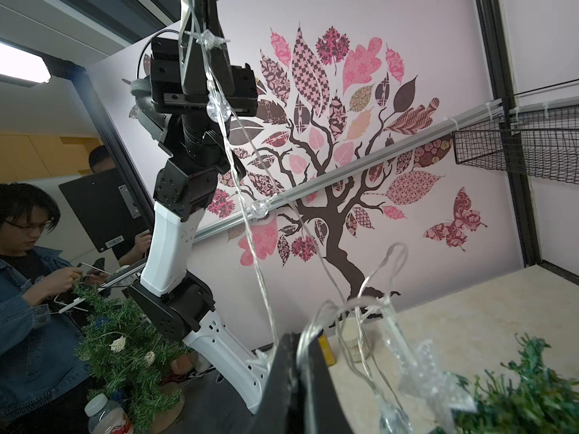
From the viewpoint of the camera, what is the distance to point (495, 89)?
0.604m

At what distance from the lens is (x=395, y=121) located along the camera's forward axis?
65.7 centimetres

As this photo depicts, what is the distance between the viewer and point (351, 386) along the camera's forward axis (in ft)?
1.977

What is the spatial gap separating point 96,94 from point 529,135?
113.8cm

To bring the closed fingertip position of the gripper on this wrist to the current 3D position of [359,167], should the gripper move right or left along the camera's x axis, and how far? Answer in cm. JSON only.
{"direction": "right", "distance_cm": 19.6}

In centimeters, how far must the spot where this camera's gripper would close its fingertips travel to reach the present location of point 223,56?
22.4

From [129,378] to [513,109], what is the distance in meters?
1.171

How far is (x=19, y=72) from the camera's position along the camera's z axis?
482 millimetres

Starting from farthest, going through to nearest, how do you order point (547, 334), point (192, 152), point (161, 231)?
point (547, 334)
point (161, 231)
point (192, 152)

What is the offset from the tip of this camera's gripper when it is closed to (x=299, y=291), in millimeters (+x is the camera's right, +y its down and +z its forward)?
(28, 180, 712)

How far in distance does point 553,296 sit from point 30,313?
1.567 metres

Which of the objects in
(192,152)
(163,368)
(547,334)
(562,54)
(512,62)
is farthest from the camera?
(163,368)

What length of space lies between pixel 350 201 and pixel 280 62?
0.406m

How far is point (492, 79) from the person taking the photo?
1.984ft

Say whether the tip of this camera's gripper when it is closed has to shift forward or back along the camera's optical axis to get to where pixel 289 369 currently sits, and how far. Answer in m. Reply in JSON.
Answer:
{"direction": "back", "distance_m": 0.021}

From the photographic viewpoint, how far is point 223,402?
0.713 m

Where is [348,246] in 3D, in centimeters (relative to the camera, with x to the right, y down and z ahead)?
(18.6, 8.5, 76.1)

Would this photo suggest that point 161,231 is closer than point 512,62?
Yes

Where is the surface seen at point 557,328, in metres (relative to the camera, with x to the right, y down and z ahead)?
(0.586, 0.228, 0.515)

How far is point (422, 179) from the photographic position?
69.7 cm

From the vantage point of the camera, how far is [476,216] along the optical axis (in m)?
0.718

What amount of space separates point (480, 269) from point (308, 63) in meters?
0.790

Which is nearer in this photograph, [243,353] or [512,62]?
[243,353]

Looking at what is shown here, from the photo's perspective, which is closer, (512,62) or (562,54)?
(562,54)

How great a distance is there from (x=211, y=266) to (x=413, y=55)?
0.810 metres

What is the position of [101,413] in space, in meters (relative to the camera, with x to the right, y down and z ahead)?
(-0.440, 0.431, 0.606)

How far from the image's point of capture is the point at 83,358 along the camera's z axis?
0.642 meters
